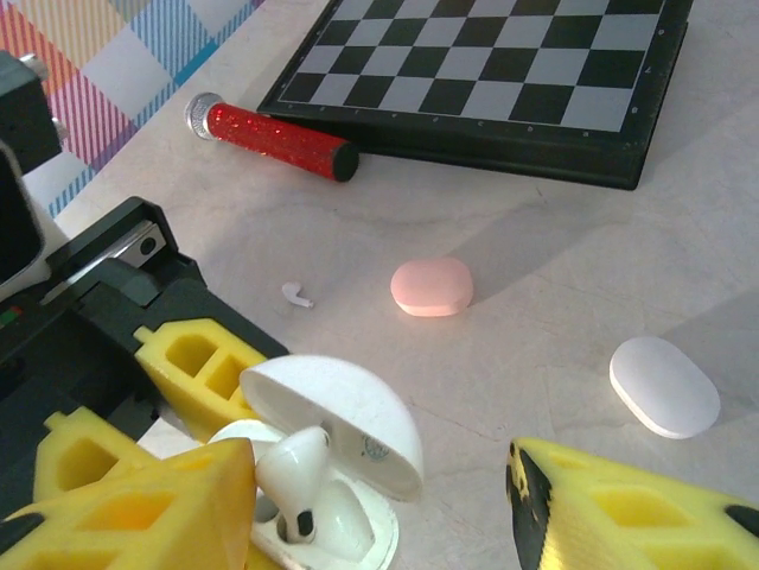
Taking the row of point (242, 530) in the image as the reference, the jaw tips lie above it.
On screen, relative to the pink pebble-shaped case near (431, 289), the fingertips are lower.
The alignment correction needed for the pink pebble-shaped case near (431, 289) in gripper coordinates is 3.8 cm to the right and 7.7 cm down.
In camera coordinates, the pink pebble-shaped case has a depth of 33.4 cm.
